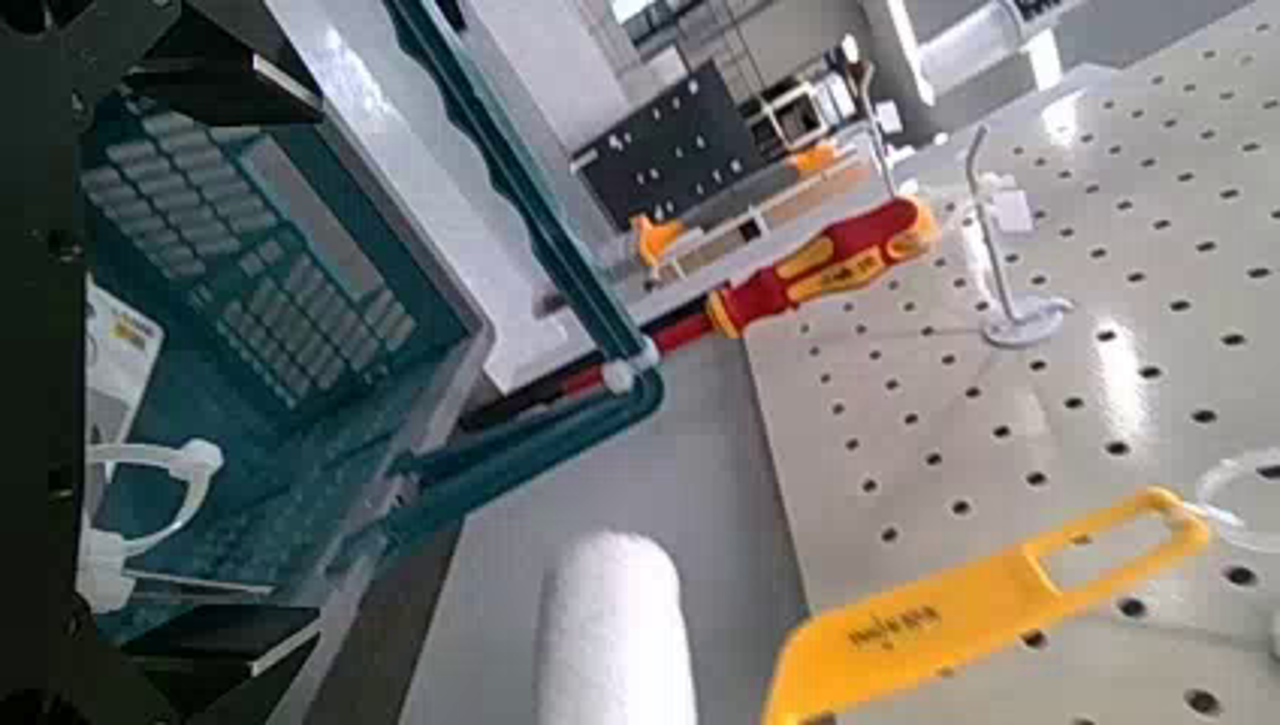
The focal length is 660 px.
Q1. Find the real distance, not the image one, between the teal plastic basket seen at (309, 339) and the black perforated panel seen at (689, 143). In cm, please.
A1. 401.7cm

